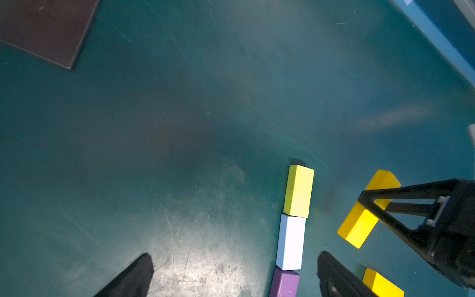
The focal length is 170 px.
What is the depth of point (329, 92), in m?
0.250
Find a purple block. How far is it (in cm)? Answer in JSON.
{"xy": [284, 286], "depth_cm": 19.6}
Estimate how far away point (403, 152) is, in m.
0.316
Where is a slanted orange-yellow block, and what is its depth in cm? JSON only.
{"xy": [360, 222], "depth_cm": 18.5}
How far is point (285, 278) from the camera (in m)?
0.196
